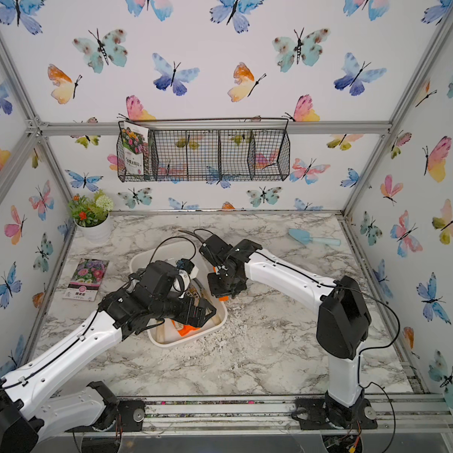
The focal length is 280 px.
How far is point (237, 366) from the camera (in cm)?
83.8
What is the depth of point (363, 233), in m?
1.166
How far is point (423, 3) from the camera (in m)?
0.718
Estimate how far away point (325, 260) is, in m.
1.079
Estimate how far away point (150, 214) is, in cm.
124.4
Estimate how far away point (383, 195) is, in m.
1.030
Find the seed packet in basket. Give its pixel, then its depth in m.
(135, 138), 0.887 m
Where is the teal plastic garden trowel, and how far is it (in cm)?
(304, 236), 115.2 cm
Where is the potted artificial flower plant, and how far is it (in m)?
(91, 218), 1.022 m
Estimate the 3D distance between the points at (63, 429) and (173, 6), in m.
0.996
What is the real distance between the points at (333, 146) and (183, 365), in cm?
91.5
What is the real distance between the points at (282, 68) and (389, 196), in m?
0.574
